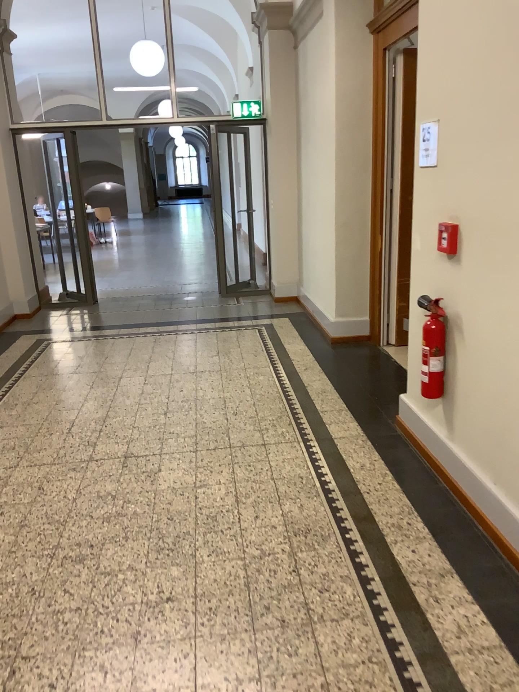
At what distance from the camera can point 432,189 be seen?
2.84 m

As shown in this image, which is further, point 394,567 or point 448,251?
point 448,251

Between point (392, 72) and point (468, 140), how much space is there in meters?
2.50

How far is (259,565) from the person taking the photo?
92.0 inches

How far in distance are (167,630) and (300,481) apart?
3.67 feet

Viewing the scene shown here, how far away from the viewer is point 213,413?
152 inches

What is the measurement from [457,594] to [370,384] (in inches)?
85.8

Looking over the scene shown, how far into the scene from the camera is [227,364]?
4785mm

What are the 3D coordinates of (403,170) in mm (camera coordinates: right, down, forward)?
(1145, -1333, 4555)

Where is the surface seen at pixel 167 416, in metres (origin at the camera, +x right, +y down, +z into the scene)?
(-0.60, 0.52, 3.83)

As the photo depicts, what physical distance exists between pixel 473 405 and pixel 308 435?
1.14m

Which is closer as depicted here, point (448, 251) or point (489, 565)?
point (489, 565)

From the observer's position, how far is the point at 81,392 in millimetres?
4305

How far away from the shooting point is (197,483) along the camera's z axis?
297cm

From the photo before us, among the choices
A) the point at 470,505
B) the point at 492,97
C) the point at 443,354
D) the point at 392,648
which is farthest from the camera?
the point at 443,354

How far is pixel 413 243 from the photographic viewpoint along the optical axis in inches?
123

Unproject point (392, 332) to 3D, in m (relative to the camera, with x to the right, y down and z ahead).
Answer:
(1.10, -0.05, 4.74)

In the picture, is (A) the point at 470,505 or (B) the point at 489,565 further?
(A) the point at 470,505

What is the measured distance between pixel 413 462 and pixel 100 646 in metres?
1.81

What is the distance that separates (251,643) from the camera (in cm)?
193

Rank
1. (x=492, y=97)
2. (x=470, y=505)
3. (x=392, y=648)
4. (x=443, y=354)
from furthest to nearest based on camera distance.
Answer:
(x=443, y=354)
(x=470, y=505)
(x=492, y=97)
(x=392, y=648)

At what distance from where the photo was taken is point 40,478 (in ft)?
10.1

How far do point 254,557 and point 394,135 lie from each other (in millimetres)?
3579
